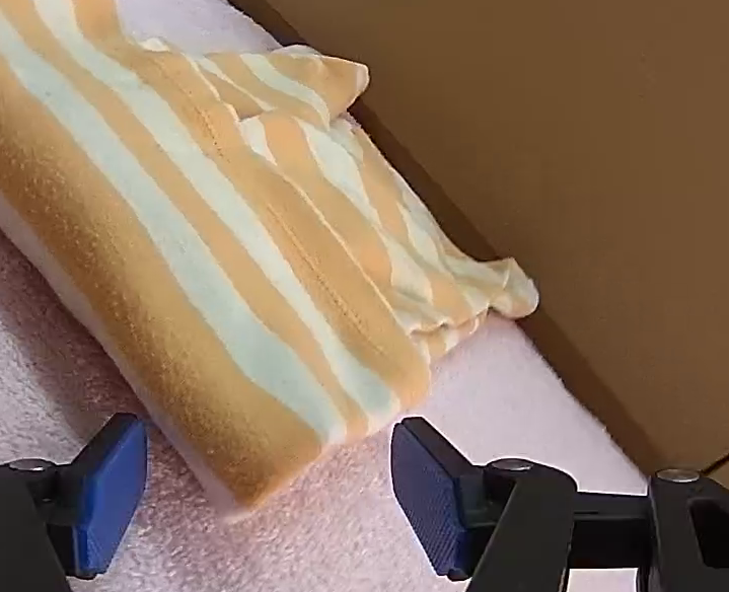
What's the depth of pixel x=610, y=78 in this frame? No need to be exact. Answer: 443 millimeters.
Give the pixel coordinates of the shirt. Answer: x=186, y=215
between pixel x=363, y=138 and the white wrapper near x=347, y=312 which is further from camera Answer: Not visible.
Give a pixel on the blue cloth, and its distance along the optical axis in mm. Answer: No blue cloth in this image.
